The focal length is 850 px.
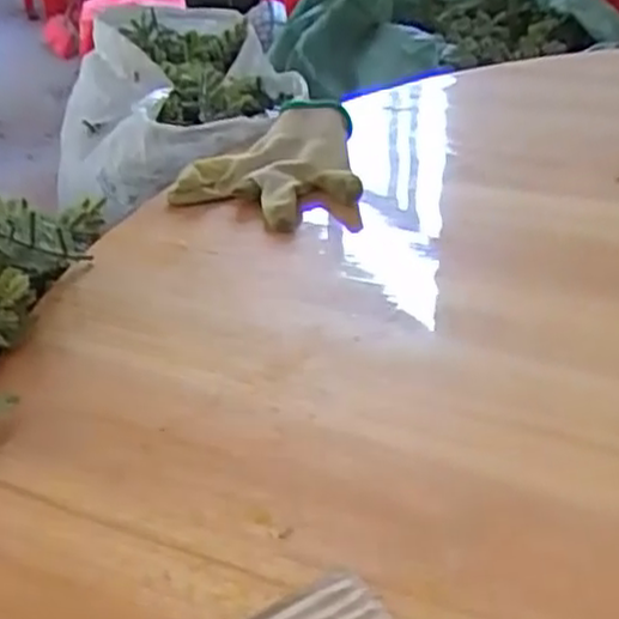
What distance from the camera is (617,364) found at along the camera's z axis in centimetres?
47.5

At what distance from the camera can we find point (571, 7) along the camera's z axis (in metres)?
1.322

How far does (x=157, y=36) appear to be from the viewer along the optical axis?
1.016m

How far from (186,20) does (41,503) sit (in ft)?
2.669

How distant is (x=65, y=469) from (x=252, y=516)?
10.1cm

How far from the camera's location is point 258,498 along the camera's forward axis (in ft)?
1.312

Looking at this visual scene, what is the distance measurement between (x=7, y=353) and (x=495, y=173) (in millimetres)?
402

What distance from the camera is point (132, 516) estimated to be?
0.394 meters

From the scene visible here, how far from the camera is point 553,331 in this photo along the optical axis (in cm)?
50.2

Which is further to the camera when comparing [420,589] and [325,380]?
[325,380]

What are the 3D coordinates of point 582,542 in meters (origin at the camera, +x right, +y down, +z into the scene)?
(0.116, 0.099, 0.366)

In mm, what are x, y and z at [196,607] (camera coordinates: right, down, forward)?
(-46, 122, 352)

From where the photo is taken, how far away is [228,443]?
43.5 cm

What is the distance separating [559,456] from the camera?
0.410 meters

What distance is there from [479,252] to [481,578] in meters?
0.283

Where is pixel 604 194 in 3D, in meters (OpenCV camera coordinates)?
(0.223, -0.087, 0.648)

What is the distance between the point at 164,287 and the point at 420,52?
718 mm

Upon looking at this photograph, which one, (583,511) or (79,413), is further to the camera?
(79,413)

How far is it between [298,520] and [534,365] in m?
0.166

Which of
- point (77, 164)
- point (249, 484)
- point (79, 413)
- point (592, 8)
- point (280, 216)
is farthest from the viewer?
point (592, 8)

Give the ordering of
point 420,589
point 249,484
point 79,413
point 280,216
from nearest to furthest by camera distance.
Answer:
1. point 420,589
2. point 249,484
3. point 79,413
4. point 280,216

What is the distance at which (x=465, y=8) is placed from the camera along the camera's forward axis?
55.45 inches

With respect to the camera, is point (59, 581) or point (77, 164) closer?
point (59, 581)
